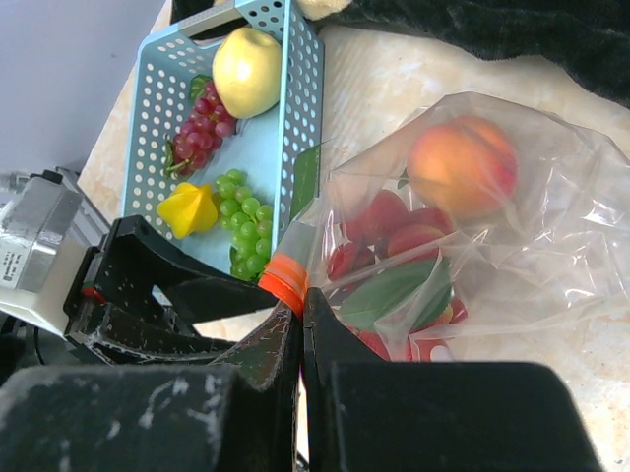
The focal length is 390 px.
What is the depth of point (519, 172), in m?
0.29
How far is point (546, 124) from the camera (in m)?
0.29
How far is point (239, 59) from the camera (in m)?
0.37
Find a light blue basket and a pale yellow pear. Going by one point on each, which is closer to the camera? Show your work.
Light blue basket: pixel (266, 147), depth ≈ 43.2 cm
Pale yellow pear: pixel (248, 59), depth ≈ 37.0 cm
Depths: 37.0 < 43.2
Closer to the camera: pale yellow pear
